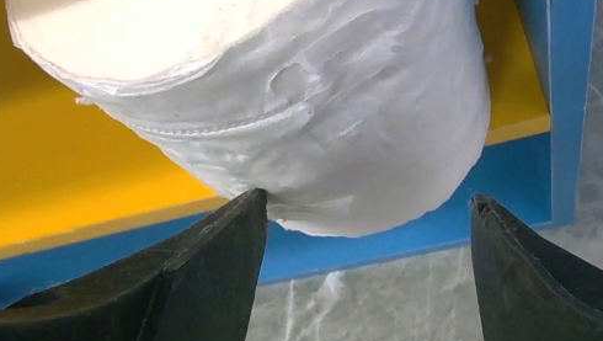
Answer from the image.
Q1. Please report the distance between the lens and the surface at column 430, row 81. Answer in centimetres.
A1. 12.4 centimetres

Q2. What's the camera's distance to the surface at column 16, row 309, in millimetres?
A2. 76 millimetres

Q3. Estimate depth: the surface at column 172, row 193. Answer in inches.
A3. 8.8 inches

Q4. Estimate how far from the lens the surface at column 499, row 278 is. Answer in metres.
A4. 0.105 metres

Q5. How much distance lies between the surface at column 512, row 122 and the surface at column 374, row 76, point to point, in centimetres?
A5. 8.2 centimetres

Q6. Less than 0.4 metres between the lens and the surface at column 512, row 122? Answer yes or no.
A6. yes

